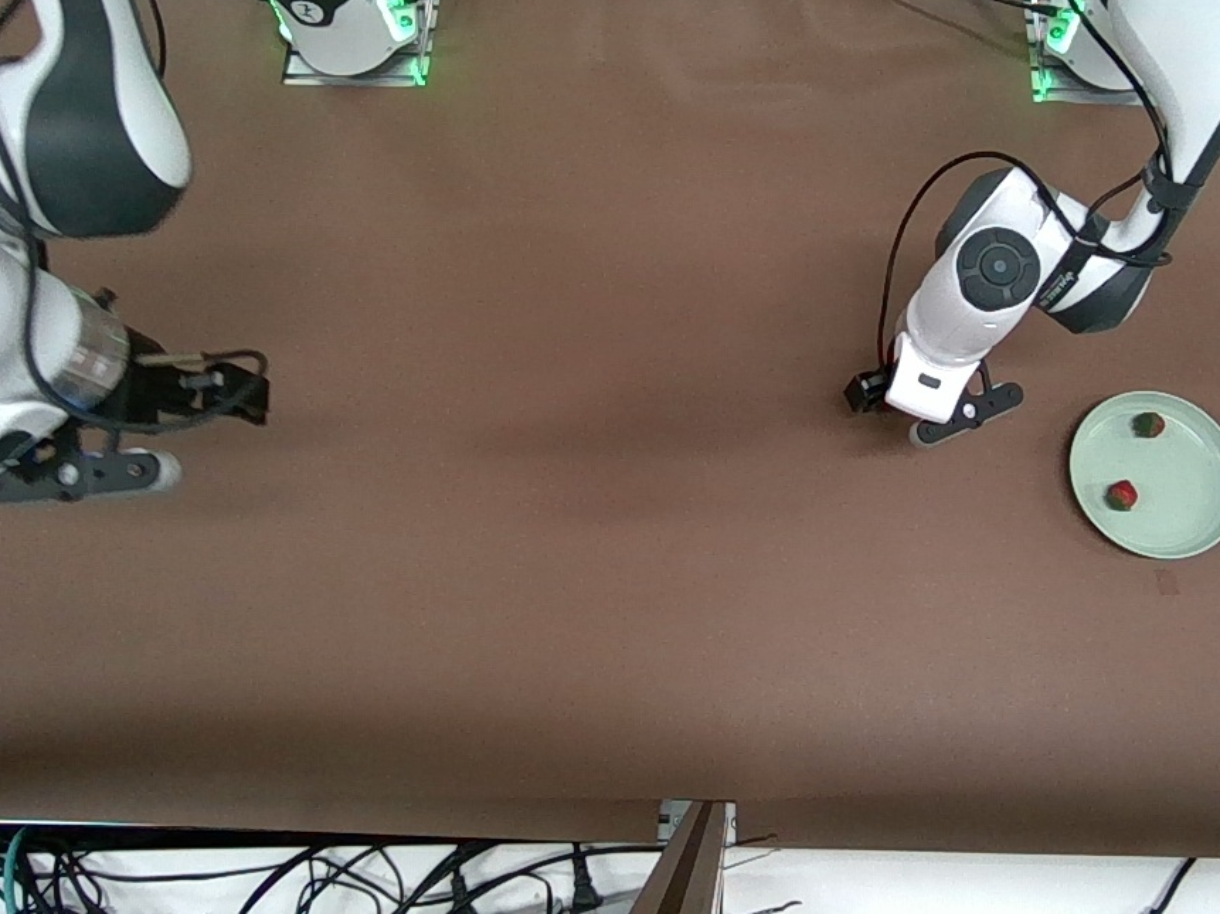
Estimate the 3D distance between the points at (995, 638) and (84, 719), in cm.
99.2
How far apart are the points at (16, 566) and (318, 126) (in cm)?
64.0
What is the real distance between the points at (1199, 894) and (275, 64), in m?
1.501
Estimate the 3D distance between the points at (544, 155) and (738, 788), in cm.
81.2
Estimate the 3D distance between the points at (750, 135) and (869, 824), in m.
0.840
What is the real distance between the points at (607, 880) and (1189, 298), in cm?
95.8
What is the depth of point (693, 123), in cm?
122.0
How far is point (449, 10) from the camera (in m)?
1.295
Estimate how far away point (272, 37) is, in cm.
126.1
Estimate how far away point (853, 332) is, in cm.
114.1
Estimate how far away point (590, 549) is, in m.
1.053
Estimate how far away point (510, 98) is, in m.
1.247
